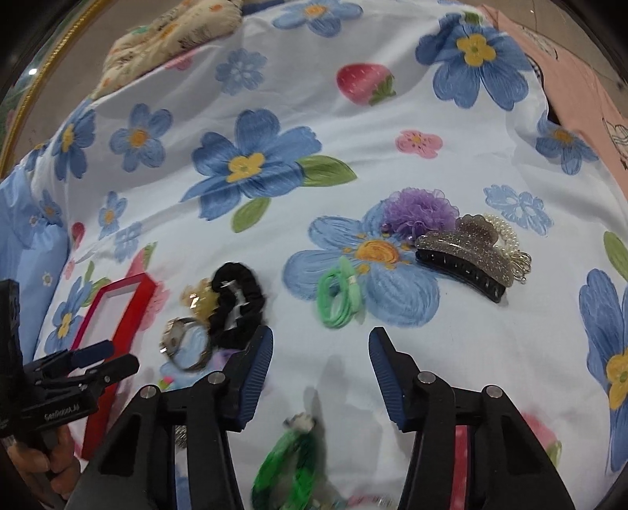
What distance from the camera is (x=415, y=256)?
20.7 centimetres

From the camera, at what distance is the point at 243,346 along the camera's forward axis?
193 mm

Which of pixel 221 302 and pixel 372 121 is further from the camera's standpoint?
pixel 372 121

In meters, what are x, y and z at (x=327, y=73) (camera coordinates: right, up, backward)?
(0.016, 0.381, -0.355)

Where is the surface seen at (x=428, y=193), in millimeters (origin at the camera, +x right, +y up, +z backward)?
(111, 78, -221)

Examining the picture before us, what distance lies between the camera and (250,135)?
16.51 inches

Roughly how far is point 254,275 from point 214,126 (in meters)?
0.386

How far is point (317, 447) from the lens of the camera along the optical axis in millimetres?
130

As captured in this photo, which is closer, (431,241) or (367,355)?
(367,355)

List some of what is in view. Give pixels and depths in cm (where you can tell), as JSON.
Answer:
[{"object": "purple flower", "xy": [420, 209], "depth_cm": 21.4}, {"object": "patterned cushion", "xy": [169, 35]}]

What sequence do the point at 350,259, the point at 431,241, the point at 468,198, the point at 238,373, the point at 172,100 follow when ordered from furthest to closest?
the point at 172,100 → the point at 468,198 → the point at 350,259 → the point at 431,241 → the point at 238,373

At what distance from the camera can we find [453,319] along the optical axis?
0.159 metres

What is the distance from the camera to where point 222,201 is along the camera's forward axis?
364mm

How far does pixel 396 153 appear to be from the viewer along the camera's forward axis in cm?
33.8

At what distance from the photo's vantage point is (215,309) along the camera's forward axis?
0.713 ft

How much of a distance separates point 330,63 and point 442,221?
395mm

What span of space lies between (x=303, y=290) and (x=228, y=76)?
470 millimetres

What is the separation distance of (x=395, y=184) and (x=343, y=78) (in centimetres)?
26.8
